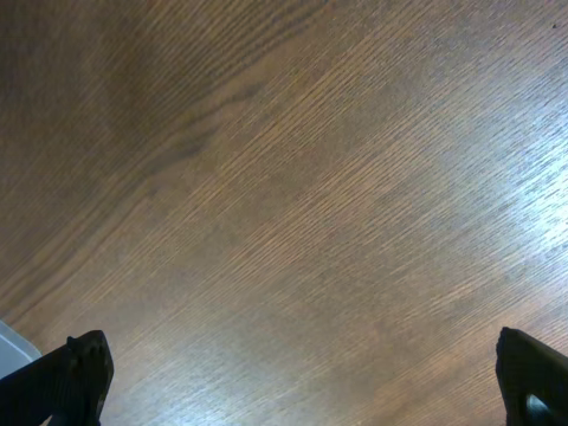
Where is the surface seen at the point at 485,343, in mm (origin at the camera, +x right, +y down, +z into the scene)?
(141, 91, 262)

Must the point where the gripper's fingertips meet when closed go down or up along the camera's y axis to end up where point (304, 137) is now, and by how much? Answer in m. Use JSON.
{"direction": "up", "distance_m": 0.080}

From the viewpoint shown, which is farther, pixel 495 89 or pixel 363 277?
pixel 363 277

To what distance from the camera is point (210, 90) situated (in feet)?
0.751

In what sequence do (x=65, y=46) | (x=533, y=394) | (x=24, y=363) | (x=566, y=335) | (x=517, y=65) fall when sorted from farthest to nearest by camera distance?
(x=24, y=363)
(x=566, y=335)
(x=65, y=46)
(x=517, y=65)
(x=533, y=394)

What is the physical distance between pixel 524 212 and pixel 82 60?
284mm

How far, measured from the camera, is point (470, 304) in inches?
10.00

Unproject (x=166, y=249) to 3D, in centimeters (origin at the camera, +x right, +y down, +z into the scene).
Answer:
(-8.2, 2.5, 26.9)

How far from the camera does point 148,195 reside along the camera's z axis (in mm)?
257

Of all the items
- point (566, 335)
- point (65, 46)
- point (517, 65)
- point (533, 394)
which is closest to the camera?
point (533, 394)

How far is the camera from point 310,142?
0.231 m

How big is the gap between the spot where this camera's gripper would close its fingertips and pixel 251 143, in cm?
16.3

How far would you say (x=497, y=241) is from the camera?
9.34 inches

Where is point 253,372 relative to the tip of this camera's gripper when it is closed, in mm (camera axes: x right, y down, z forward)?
(-26, 88, 201)

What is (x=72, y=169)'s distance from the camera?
0.846ft

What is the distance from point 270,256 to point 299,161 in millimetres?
68

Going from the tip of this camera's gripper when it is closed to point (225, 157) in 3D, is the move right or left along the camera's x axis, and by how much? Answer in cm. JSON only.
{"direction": "left", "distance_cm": 3.9}

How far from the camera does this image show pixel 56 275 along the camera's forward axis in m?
0.288

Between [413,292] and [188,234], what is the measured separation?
0.157 meters

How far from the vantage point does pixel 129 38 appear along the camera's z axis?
225 millimetres

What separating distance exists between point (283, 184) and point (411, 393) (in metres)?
0.186

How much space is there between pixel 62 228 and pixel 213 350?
5.54 inches

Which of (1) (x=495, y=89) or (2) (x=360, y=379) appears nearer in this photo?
(1) (x=495, y=89)

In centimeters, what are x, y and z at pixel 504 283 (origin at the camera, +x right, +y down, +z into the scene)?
(14.4, 4.6, 24.6)

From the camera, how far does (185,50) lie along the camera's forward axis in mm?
223

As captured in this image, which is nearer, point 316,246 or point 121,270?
point 316,246

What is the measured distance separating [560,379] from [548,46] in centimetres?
19.8
